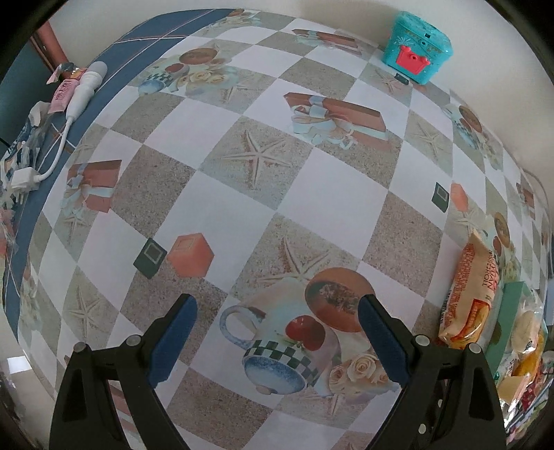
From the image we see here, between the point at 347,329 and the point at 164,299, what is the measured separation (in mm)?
122

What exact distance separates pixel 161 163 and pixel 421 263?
0.709 ft

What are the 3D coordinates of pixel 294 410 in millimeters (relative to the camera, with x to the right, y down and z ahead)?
(13, 120, 112)

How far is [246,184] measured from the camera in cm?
14.1

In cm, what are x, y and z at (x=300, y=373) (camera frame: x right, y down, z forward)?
(1.6, 8.8, 11.8)

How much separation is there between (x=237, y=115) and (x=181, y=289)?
140mm

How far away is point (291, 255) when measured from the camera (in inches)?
5.24

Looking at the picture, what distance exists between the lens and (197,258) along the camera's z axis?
130 mm

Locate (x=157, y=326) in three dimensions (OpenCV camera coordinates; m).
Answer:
(-0.051, 0.038, 0.075)

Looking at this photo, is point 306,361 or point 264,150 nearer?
point 306,361

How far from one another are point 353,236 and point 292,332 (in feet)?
0.24

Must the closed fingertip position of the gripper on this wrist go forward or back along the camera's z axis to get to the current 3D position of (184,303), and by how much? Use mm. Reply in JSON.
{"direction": "back", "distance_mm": 35}

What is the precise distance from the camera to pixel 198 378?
11.4 centimetres

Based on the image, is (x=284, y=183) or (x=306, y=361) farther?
(x=284, y=183)

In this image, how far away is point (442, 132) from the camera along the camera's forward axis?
16.4 cm

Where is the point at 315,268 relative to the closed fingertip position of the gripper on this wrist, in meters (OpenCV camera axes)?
(0.025, -0.016, 0.002)

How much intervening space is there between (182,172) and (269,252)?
0.09m

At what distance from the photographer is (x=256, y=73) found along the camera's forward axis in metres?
0.16

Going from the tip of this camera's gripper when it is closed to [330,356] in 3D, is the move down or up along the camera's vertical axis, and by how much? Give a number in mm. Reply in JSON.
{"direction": "down", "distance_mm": 43}

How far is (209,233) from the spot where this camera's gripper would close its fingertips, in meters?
0.06

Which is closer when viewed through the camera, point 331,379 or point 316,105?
point 331,379

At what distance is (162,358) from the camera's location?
0.217 ft

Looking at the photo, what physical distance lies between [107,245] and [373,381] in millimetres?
226

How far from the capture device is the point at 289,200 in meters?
0.14

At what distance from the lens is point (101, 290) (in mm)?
121
